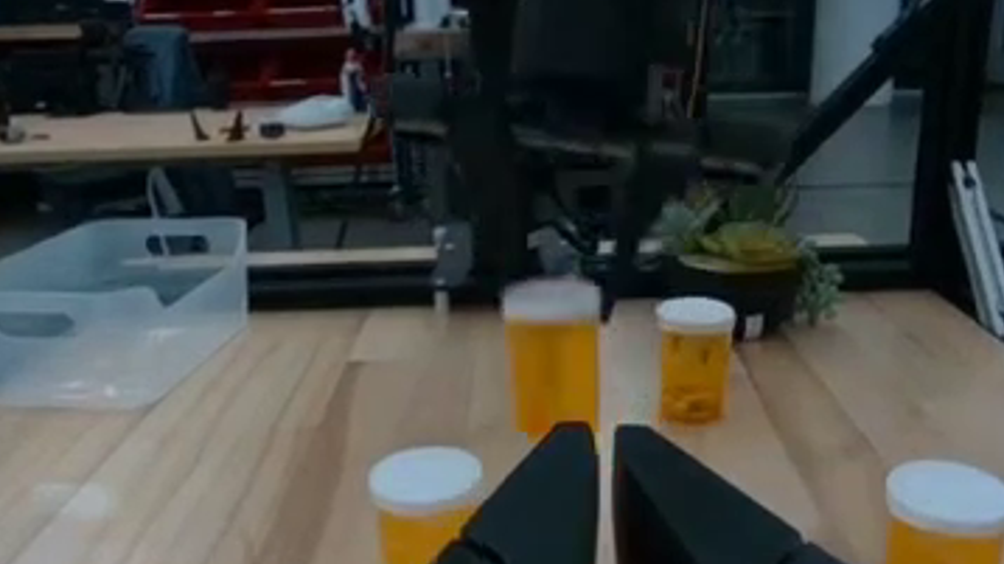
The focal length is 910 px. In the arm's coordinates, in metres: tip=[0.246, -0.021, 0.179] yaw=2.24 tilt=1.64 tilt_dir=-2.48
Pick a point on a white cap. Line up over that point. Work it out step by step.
White cap: at (954, 500)
Where the gripper would land: below the image
Gap right in the image ≈ 0.145 m
Gap up in the image ≈ 0.206 m
Image right, in the arm's axes = (cos(yaw), sin(yaw)) = (cos(2.24), sin(2.24)) = (-0.620, 0.784)
Image up, in the arm's axes = (-sin(yaw), cos(yaw)) = (-0.784, -0.620)
Move = gap right * image right + gap up * image up = 0.145 * (-0.620, 0.784) + 0.206 * (-0.784, -0.620) = (-0.251, -0.014) m
New position = tip + move = (0.246, -0.021) + (-0.251, -0.014) = (-0.005, -0.035) m
Distance to move = sqrt((-0.251)^2 + (-0.014)^2) = 0.251 m
Already lined up (within 0.02 m)? 0.251 >= 0.02, so no
